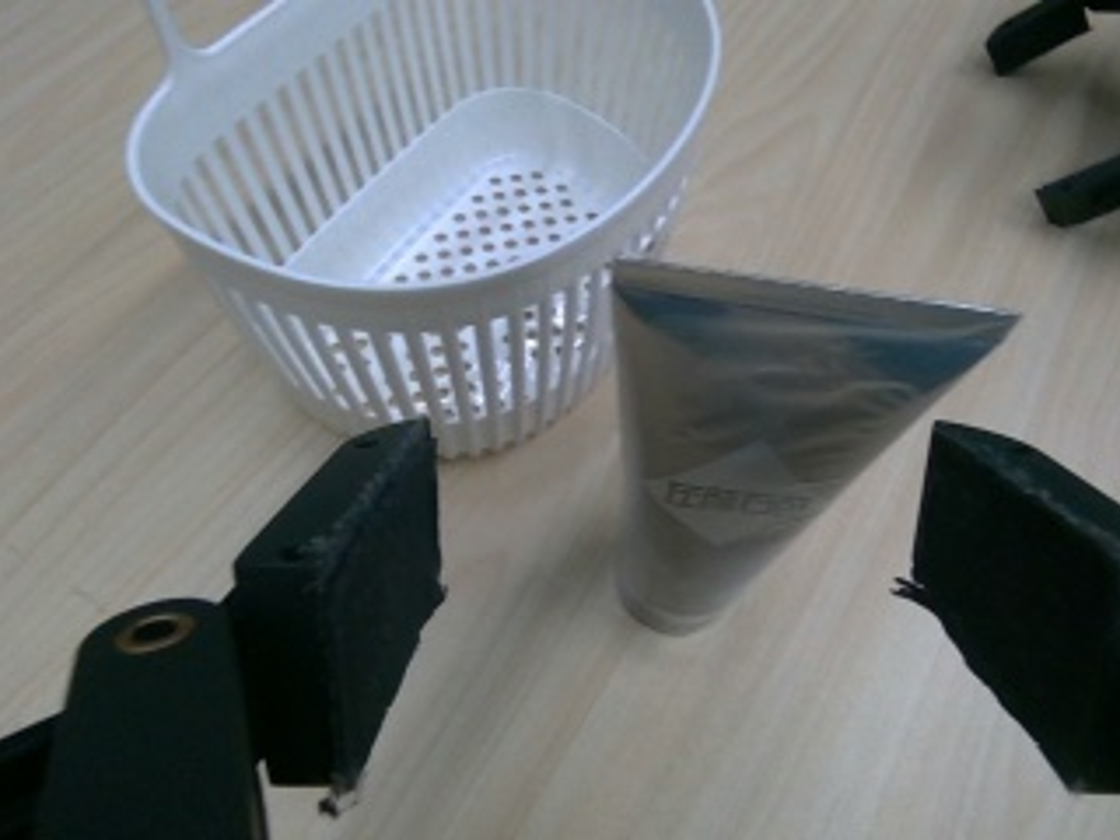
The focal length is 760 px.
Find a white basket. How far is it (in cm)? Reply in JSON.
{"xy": [407, 159], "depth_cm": 27.2}
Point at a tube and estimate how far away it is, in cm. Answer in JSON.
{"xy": [778, 376], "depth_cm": 12.3}
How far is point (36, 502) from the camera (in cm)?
23.5
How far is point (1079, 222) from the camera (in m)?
0.310
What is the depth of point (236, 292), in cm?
17.5
